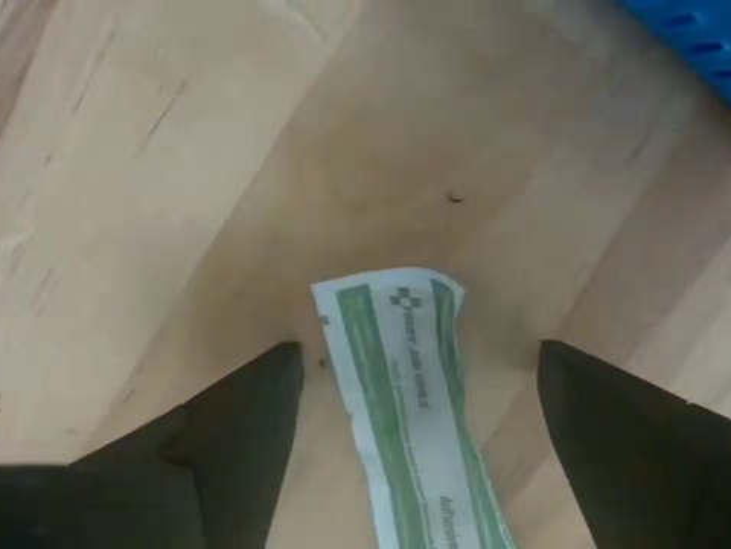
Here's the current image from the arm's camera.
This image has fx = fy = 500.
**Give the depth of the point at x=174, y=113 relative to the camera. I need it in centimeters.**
9.4 centimeters

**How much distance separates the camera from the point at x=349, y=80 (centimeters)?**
9.4 centimeters

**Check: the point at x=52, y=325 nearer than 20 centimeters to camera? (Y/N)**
Y

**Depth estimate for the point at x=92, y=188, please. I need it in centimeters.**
9.8 centimeters

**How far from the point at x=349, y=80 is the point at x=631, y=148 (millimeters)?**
58 millimeters

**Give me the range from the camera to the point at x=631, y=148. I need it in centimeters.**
9.8 centimeters

